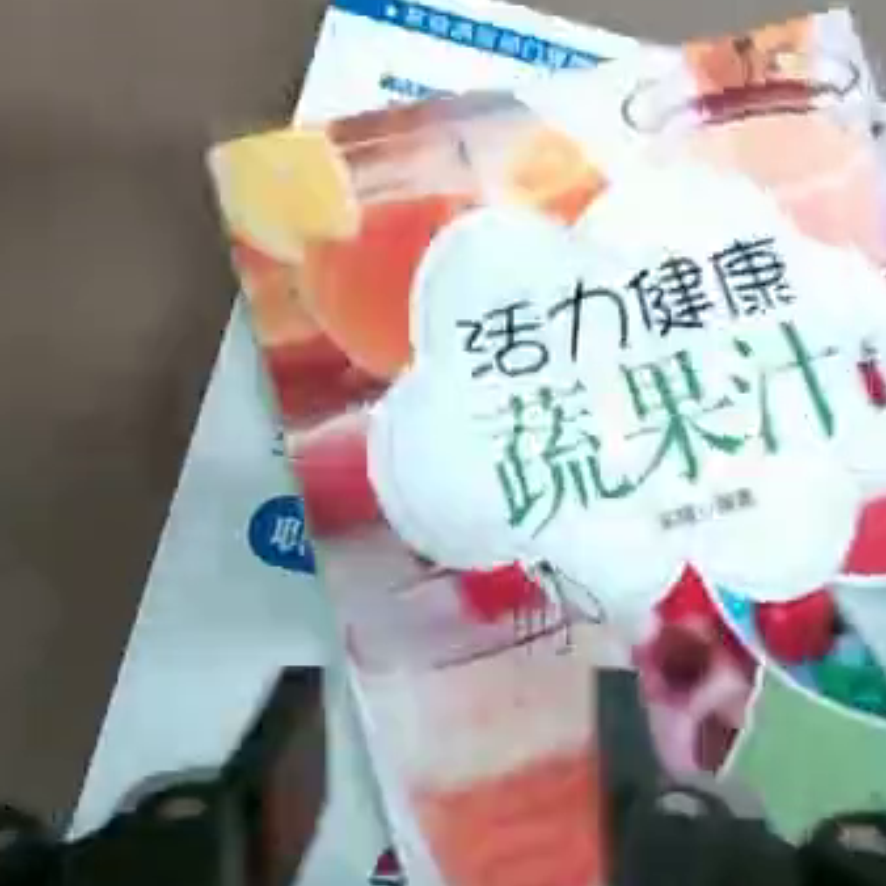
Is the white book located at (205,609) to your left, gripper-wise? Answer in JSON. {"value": true}
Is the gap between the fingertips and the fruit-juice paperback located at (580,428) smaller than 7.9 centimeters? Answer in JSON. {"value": false}
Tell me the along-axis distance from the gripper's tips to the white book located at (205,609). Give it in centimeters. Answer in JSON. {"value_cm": 6.9}
